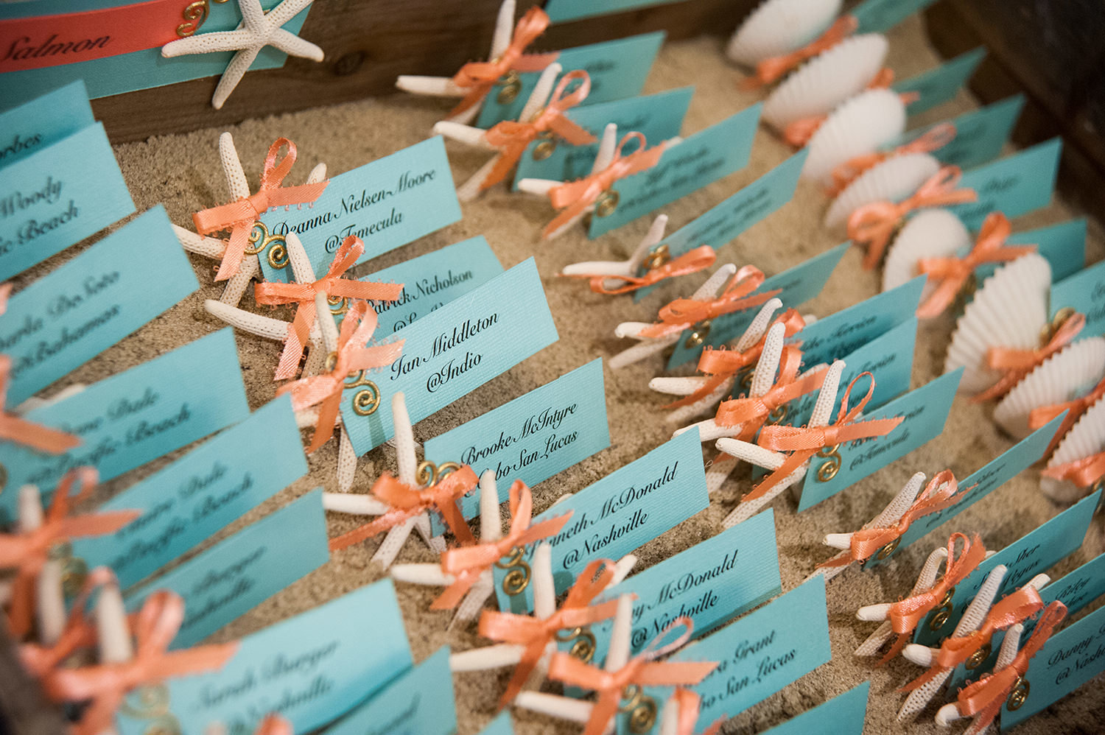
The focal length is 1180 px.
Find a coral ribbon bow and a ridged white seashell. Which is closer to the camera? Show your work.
Coral ribbon bow: pixel (820, 437), depth ≈ 40.4 cm
Ridged white seashell: pixel (1000, 319), depth ≈ 48.1 cm
Compare the depths: 40.4 < 48.1
Closer: coral ribbon bow
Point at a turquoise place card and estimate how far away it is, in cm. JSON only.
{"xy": [199, 493], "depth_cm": 34.2}
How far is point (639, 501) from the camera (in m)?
0.383
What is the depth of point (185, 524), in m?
0.342
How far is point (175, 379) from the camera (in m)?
0.349
